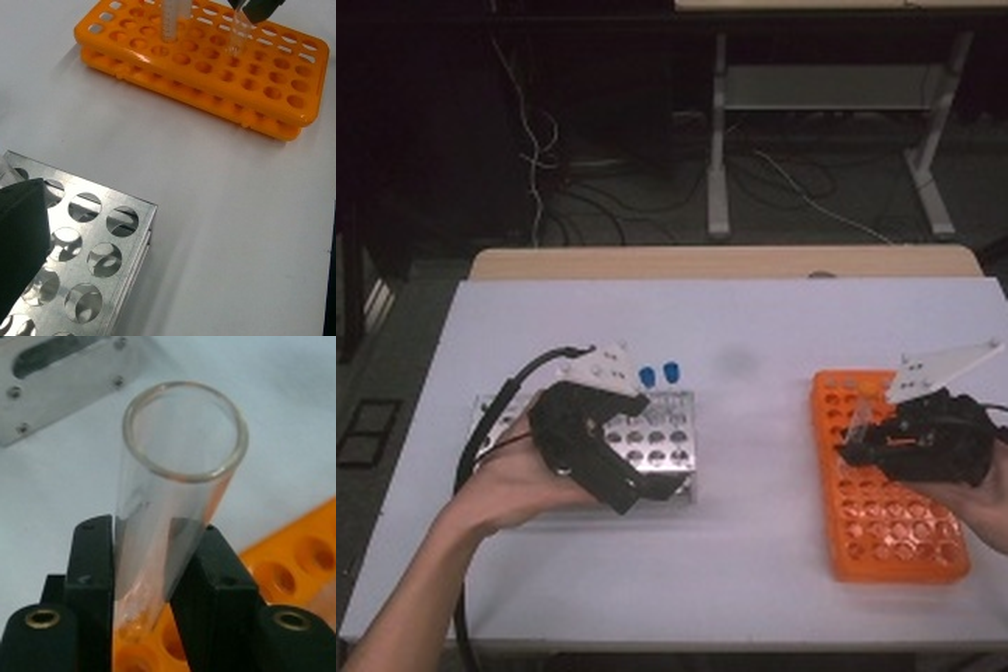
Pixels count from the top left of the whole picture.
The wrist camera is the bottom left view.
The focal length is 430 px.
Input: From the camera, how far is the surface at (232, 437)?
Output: 6.5 centimetres.
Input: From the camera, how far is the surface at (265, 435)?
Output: 28.3 centimetres.
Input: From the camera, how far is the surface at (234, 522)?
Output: 25.1 centimetres.
